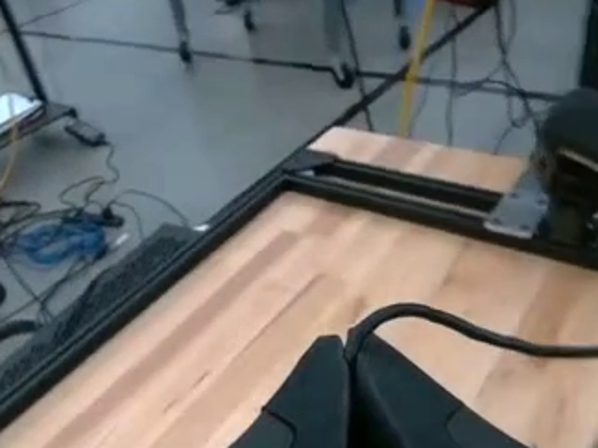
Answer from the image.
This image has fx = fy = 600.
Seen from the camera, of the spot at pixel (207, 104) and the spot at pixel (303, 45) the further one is the spot at pixel (303, 45).
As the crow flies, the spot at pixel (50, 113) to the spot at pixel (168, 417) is 8.7 ft.
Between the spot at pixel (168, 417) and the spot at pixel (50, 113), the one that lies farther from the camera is the spot at pixel (50, 113).
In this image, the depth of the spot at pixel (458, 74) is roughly 9.6 ft.
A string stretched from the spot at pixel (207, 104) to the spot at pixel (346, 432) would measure 10.0 ft.
